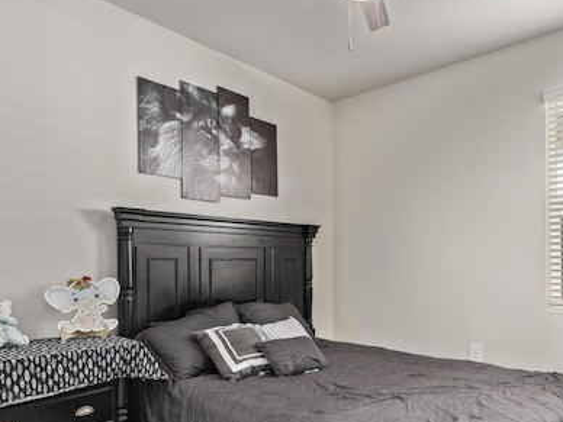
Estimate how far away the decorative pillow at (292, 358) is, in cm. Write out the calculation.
Edges: (257, 345), (326, 364)
Actual size ≈ 40.6 cm
Size in the image = sqrt((326 - 257)^2 + (364 - 345)^2) = 72 px
Focal length ≈ 450 px
Distance from the camera = focal length * actual size / size in the image = 450 * 40.6 / 72 = 253.8 cm
